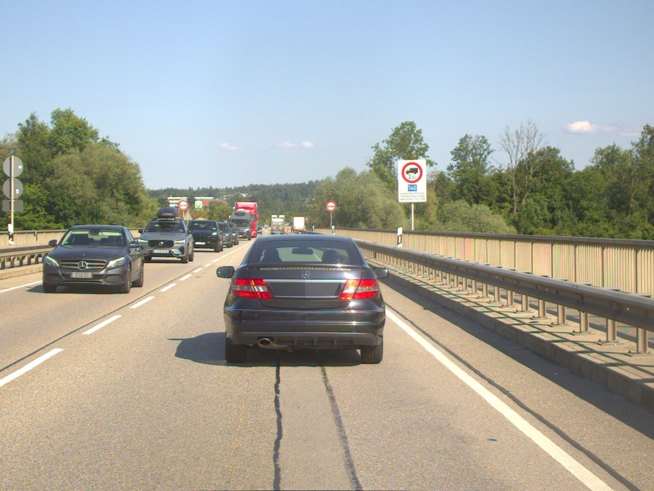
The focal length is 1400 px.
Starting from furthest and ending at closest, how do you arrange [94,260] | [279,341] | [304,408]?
[94,260]
[279,341]
[304,408]

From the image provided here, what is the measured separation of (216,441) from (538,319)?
1015 centimetres

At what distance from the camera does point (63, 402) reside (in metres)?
11.6

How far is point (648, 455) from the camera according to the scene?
9286 millimetres

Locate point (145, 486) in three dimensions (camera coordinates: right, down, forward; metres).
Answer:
(-1.05, 1.38, 8.07)

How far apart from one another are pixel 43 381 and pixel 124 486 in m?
5.22

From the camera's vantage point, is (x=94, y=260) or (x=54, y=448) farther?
(x=94, y=260)

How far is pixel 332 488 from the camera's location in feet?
26.0

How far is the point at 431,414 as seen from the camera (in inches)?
435

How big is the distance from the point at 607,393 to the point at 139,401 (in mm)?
4162

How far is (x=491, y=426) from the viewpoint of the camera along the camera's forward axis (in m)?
10.5

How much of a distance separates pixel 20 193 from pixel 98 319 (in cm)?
1996

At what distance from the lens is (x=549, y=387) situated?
1305cm

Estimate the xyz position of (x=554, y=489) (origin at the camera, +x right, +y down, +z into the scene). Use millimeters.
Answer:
(1282, 1371, 7948)

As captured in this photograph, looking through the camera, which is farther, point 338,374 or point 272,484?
point 338,374

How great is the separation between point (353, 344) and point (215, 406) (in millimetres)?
2445

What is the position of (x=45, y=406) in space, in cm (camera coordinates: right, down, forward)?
(-229, 130, 1137)

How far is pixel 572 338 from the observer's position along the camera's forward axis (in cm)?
1618

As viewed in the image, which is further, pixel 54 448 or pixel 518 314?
pixel 518 314

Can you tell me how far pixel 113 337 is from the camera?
17.8 m

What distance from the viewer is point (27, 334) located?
1813 cm

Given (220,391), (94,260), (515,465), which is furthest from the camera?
(94,260)

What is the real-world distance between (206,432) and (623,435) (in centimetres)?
301
